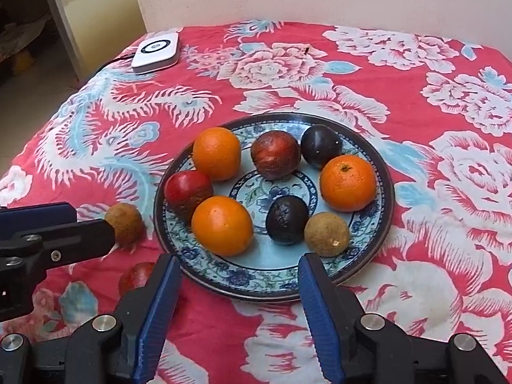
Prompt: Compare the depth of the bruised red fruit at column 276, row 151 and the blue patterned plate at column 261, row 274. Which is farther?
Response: bruised red fruit

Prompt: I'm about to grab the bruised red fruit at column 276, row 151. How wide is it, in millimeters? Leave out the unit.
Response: 31

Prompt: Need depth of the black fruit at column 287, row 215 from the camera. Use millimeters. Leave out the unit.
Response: 168

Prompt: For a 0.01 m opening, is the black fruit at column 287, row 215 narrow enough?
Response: Nope

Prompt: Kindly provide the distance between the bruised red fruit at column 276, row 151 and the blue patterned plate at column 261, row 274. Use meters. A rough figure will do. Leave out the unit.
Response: 0.07

